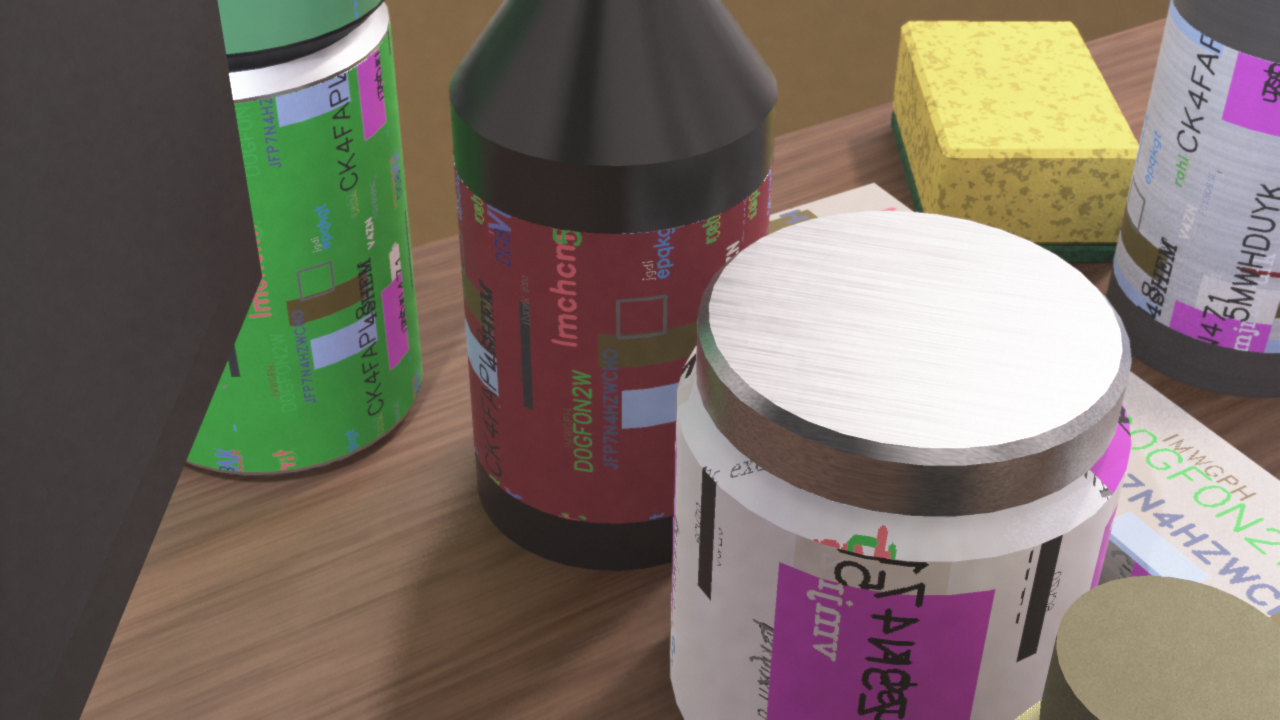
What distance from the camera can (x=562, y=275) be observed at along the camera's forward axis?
1.059 feet

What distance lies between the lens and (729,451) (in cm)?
27.9

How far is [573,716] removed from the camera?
0.335m

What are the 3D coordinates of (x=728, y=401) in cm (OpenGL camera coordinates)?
(1.5, -0.7, -27.3)

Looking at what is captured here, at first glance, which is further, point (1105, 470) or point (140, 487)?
point (1105, 470)

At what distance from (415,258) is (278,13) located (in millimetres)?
156

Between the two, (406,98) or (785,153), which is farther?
(406,98)

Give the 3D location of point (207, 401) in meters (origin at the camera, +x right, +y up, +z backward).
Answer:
(-0.062, -0.006, -0.230)

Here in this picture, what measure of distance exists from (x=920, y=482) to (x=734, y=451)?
0.118ft

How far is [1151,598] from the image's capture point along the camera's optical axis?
201 mm

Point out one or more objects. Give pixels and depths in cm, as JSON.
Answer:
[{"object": "jar", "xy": [890, 472], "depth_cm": 25.7}]

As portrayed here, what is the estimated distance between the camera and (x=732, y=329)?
0.923ft

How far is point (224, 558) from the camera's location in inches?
14.68

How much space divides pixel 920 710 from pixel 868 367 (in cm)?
6.4

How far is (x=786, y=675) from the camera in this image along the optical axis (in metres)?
0.289

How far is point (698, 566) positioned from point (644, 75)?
9.4 centimetres

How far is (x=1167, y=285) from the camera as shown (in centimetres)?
42.0

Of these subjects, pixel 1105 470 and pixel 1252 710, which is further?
pixel 1105 470
